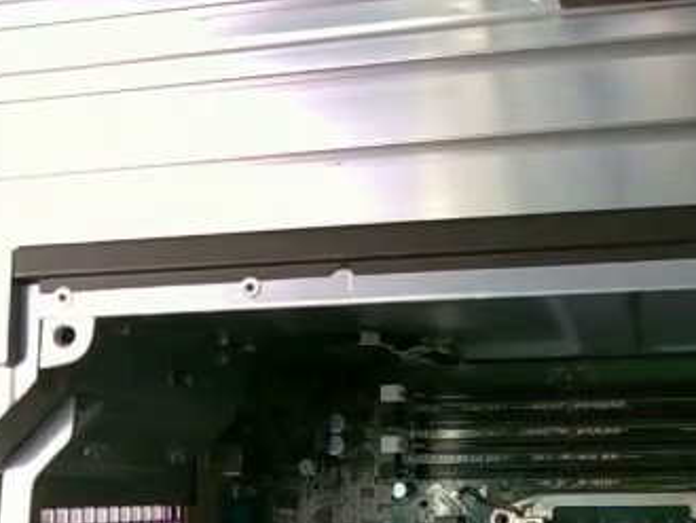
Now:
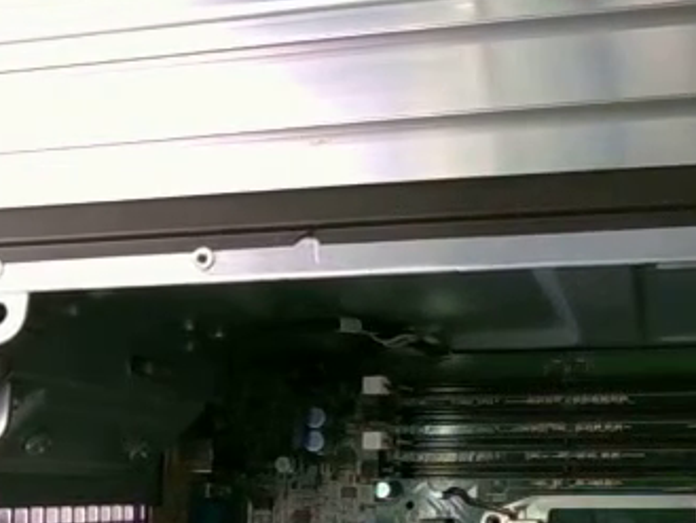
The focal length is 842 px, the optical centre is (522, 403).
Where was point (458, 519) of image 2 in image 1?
[469, 517]
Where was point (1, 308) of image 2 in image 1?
[70, 331]
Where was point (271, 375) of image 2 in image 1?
[294, 384]
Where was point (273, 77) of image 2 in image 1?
[293, 103]
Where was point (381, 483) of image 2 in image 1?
[398, 484]
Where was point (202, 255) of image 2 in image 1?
[249, 284]
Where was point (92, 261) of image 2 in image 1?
[150, 290]
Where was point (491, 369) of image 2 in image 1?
[499, 377]
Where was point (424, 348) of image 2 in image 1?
[436, 358]
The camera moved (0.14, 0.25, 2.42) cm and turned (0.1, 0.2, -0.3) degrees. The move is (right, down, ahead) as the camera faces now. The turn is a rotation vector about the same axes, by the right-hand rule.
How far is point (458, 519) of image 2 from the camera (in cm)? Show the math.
Same point in image 1: (469, 517)
Lens distortion: small
With the camera's turn undone = (469, 517) rotated by (-0.1, -0.2, 0.3) degrees = (465, 518)
Shift in x = 465 − 458 = 7 px, too small to triangulate
Estimated depth ≈ 31.0 cm
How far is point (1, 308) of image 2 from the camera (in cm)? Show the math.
Same point in image 1: (70, 331)
Lens distortion: too large to triangulate
Estimated depth ≈ 18.6 cm
